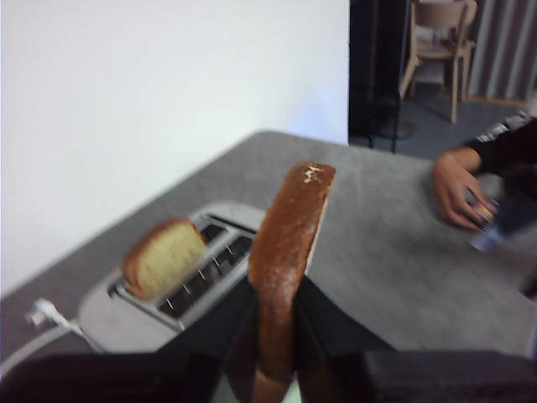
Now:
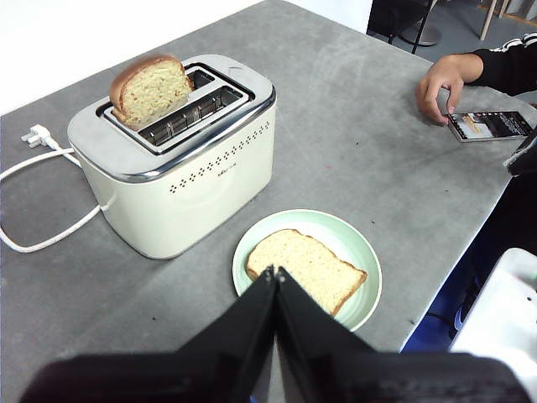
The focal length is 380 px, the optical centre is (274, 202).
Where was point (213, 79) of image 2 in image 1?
[227, 230]
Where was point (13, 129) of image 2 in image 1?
[16, 310]
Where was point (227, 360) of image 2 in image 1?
on the gripper
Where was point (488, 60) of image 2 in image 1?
[483, 151]
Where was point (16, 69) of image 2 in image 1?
[21, 246]
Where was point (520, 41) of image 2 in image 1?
[505, 127]
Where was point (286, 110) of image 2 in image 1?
hidden
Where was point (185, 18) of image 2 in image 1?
[183, 164]
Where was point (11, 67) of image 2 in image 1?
[16, 246]
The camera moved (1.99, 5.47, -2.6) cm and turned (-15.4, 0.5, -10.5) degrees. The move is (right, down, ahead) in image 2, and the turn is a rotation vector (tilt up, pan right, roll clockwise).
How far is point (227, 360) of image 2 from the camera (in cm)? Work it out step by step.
Match in image 1: it moves with the camera, so can't triangulate
Depth ≈ 6.3 cm
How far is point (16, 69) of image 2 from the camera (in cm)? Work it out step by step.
Match in image 1: (21, 246)
Lens distortion: small
Corrected for the turn = (21, 246) rotated by (15.4, -0.5, 10.5) degrees = (16, 95)
Shift in y = 95 - 69 = 26 px
Pixels from centre = 95 - 202 = -107 px
Depth = (focal length · move down - pixels from centre · move ahead) / shift = (380 · 5.47 - (-107) · (-2.6)) / 26 = (2078.6 - 278.2) / 26 = 1800.4 / 26 = 69.2 cm
